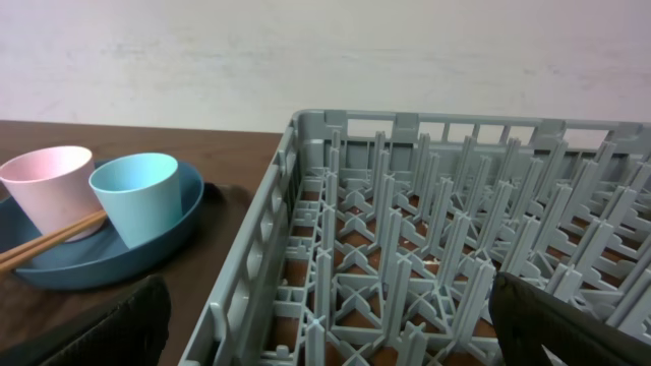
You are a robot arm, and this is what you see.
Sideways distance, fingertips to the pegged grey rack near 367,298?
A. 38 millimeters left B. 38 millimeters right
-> B. 38 millimeters right
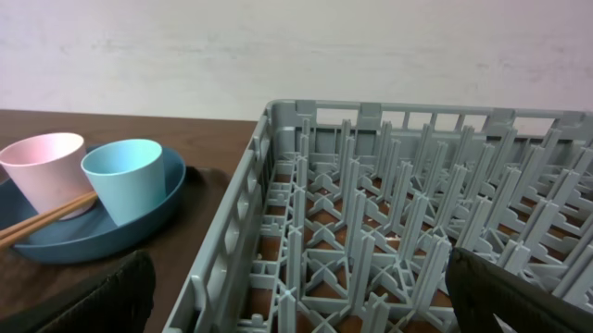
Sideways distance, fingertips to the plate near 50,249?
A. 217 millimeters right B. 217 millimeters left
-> B. 217 millimeters left
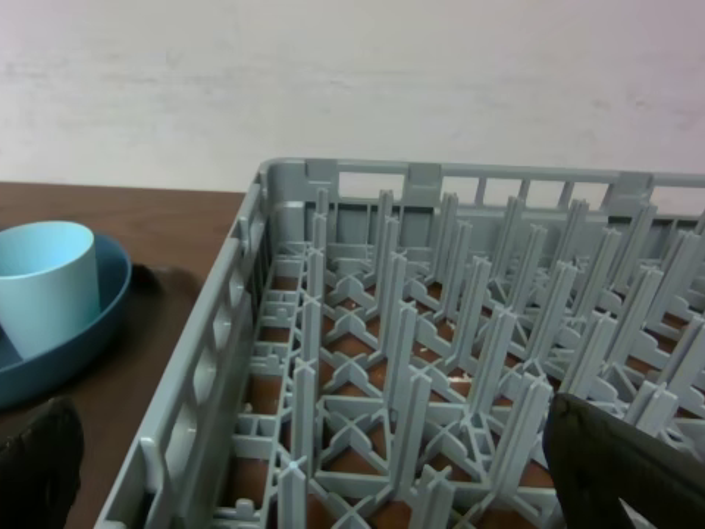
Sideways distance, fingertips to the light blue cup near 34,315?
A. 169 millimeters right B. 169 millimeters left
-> B. 169 millimeters left
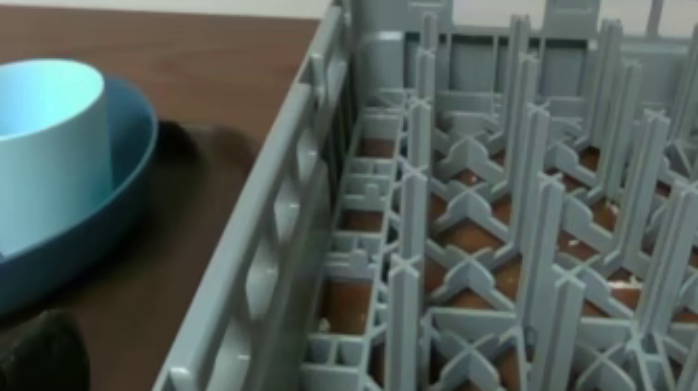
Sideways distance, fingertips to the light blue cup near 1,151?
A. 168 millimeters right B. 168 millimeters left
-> B. 168 millimeters left
